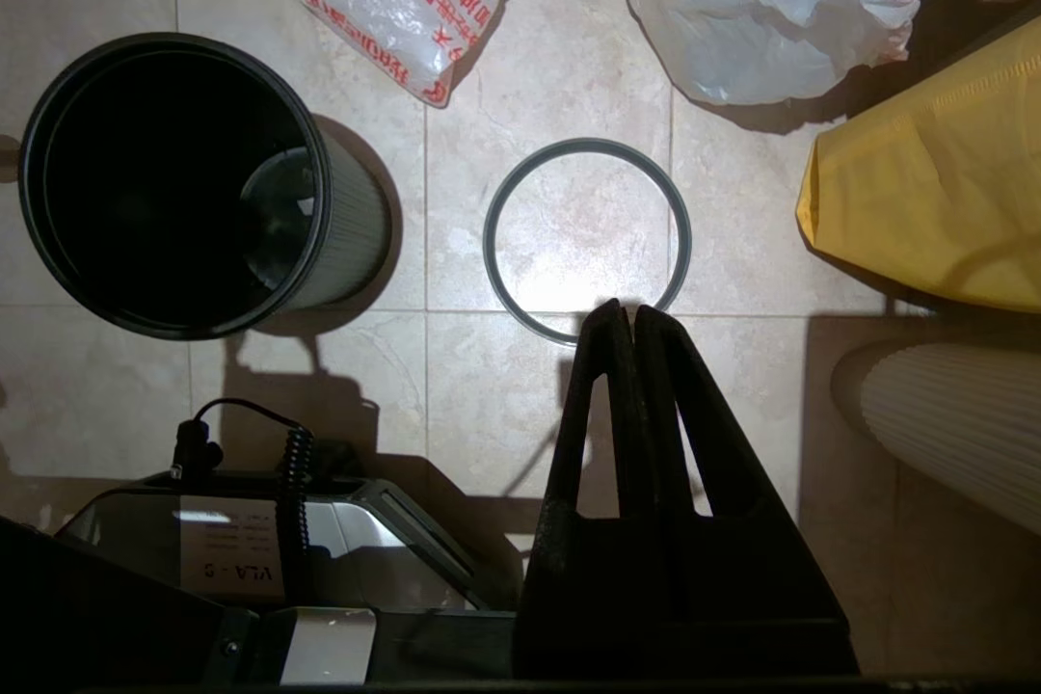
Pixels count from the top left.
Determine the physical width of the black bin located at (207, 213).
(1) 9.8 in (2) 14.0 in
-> 1
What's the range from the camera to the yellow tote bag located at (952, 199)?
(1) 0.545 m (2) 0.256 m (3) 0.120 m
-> 1
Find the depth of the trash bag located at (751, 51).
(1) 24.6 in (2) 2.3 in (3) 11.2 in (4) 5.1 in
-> 1
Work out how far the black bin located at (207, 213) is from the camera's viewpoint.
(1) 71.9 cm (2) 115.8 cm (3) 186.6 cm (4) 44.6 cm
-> 1
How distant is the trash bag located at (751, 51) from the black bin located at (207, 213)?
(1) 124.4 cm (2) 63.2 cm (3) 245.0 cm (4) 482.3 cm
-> 2
